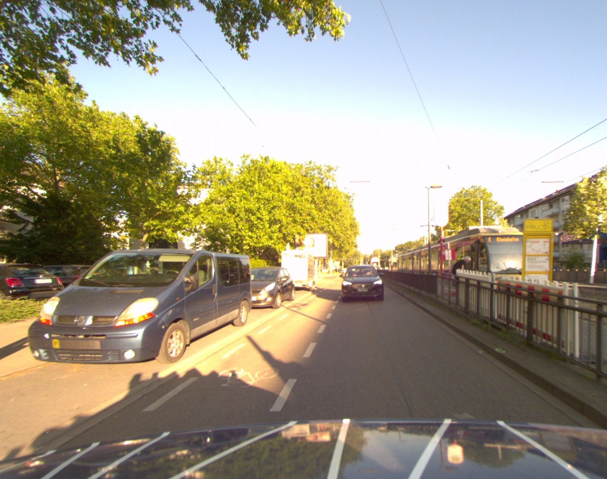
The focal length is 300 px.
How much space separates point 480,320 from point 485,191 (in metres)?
55.8

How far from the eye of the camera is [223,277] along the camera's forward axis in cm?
751

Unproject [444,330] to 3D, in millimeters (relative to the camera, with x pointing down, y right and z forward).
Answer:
(2260, 3541, 6890)

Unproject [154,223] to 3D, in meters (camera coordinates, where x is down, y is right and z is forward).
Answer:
(-0.64, -6.57, 14.90)

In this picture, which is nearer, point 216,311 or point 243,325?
point 216,311

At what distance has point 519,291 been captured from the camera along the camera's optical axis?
4.71 m

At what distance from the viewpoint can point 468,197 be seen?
5410 centimetres

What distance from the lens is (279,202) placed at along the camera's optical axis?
125 ft

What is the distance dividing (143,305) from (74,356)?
102 cm

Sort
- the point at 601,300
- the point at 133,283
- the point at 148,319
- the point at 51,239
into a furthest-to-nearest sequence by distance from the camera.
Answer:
the point at 51,239 > the point at 601,300 > the point at 133,283 > the point at 148,319

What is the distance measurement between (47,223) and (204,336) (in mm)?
28381

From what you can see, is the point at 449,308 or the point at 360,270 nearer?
the point at 449,308

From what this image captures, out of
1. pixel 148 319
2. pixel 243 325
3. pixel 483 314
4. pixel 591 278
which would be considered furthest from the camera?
pixel 591 278

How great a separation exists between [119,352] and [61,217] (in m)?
30.0

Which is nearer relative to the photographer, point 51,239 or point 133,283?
point 133,283

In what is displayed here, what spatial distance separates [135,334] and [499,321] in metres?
6.34

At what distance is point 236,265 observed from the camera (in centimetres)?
789

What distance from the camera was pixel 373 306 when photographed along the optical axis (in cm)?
1203

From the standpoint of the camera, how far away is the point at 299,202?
1295 inches

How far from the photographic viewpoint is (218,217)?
3002cm

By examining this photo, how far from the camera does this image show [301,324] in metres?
8.86

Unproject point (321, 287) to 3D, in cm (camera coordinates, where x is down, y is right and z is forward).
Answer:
(381, 153, 2327)

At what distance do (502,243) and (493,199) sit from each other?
154 feet
